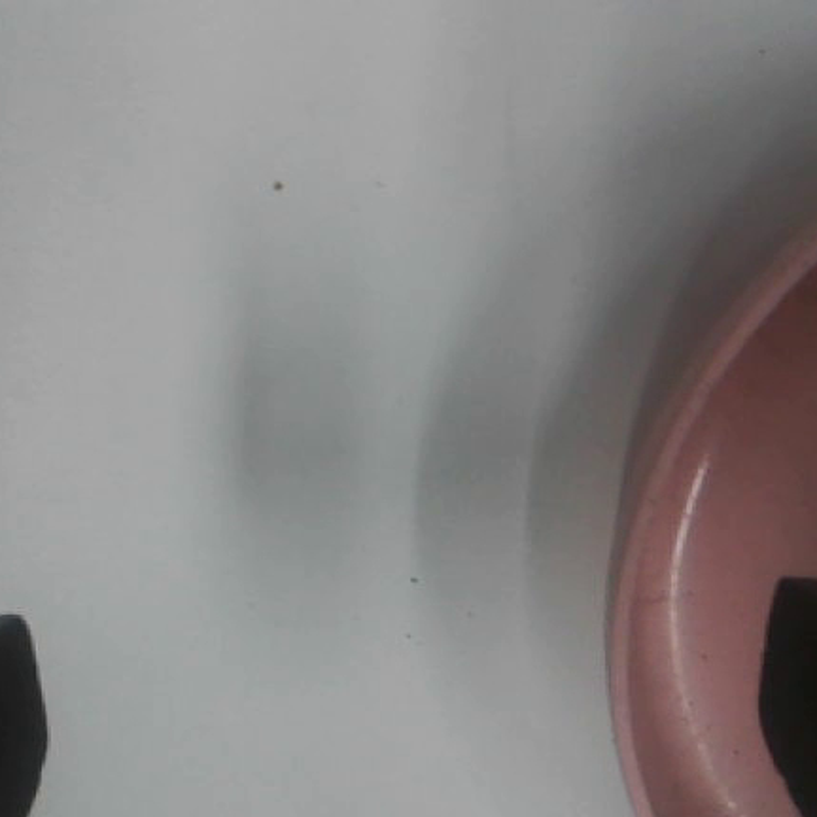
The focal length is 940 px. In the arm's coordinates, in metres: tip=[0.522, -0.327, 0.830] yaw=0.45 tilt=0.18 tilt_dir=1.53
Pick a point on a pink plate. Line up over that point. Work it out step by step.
Pink plate: pixel (759, 566)
Going straight down, the gripper lands at: (345, 510)
Offset right in the picture ~ 0.078 m
Offset up in the picture ~ -0.009 m
Picture right, in the arm's axes = (cos(yaw), sin(yaw)) = (cos(0.45), sin(0.45)) = (0.900, 0.435)
Picture up, in the arm's axes = (-sin(yaw), cos(yaw)) = (-0.435, 0.900)
Move = offset right * picture right + offset up * picture up = 0.078 * (0.900, 0.435) + (-0.009) * (-0.435, 0.900) = (0.074, 0.026) m
Goal = tip + move = (0.522, -0.327) + (0.074, 0.026) = (0.596, -0.301) m
Length of the move = sqrt(0.074**2 + 0.026**2) = 0.078 m
Lined up before moving (within 0.02 m)? 0.078 >= 0.02, so no
